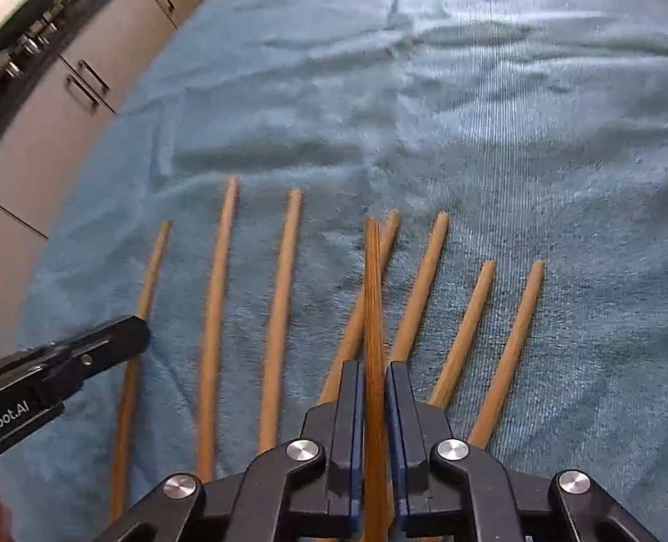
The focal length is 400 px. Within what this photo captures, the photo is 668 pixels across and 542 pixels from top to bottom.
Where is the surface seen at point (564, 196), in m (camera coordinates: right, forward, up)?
(0.099, 0.147, 0.033)

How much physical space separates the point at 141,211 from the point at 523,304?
239 millimetres

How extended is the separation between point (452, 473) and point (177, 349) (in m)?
0.16

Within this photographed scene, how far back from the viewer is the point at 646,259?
0.12 m

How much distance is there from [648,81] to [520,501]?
22.6cm

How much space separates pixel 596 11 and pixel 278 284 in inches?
10.95

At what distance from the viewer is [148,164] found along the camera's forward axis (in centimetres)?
27.0

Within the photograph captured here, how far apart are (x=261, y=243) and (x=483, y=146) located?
0.386ft

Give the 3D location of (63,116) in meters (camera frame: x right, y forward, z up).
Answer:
(-0.679, 0.755, 0.376)

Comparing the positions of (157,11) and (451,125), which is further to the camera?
(157,11)

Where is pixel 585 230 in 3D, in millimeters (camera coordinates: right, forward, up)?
(103, 138, 17)

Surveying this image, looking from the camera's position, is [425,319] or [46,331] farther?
[46,331]

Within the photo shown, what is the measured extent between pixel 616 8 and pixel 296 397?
1.063ft

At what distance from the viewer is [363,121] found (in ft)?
0.68

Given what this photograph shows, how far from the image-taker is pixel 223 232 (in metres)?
0.20

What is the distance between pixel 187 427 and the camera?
0.17 m

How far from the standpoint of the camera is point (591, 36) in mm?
178

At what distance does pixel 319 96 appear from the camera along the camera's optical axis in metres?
0.23

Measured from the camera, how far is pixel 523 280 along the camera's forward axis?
0.14 m

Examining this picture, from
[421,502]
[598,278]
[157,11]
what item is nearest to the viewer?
[421,502]

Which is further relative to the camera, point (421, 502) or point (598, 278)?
point (598, 278)

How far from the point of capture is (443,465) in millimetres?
72

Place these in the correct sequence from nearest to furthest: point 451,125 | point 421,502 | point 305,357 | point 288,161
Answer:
point 421,502, point 305,357, point 451,125, point 288,161
